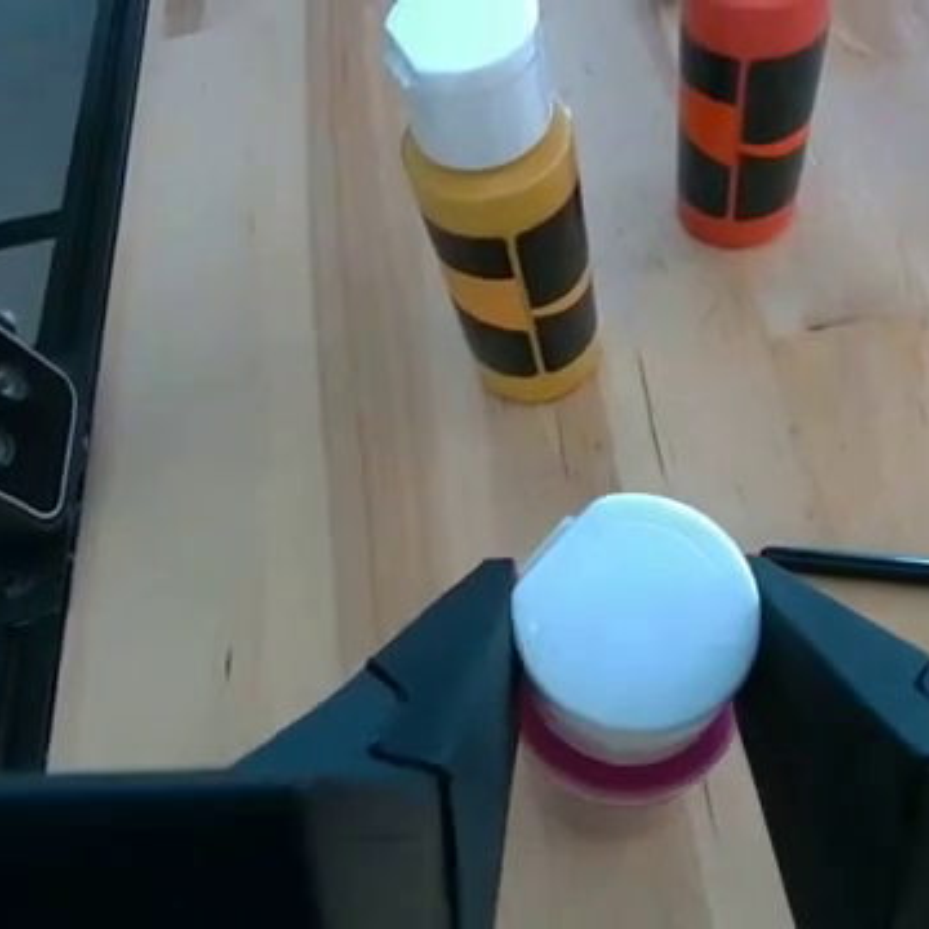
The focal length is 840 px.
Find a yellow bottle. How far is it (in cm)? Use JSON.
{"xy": [489, 138], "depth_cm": 14.6}
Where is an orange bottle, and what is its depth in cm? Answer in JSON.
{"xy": [739, 140], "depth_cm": 20.0}
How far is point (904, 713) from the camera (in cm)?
6.5
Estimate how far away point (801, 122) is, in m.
0.200
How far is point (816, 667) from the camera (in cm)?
7.6
